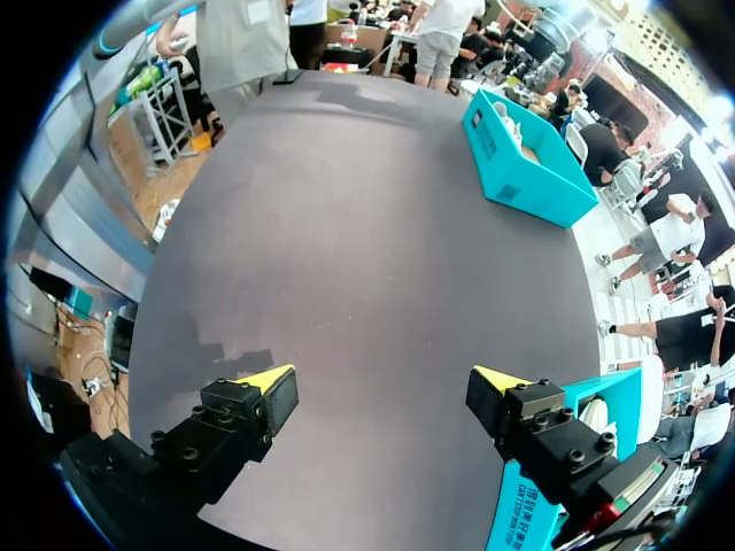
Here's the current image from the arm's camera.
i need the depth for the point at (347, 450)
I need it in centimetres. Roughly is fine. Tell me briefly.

In camera coordinates, the point at (347, 450) has a depth of 26cm.

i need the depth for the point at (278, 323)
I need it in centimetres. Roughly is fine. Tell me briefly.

In camera coordinates, the point at (278, 323) has a depth of 31cm.

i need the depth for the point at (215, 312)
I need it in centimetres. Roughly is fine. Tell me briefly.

In camera coordinates, the point at (215, 312) has a depth of 29cm.

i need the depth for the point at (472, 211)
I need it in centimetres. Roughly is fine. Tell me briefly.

In camera coordinates, the point at (472, 211) has a depth of 46cm.

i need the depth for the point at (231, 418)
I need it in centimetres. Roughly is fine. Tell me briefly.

In camera coordinates, the point at (231, 418) has a depth of 6cm.

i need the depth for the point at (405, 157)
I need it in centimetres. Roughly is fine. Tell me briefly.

In camera coordinates, the point at (405, 157) has a depth of 48cm.

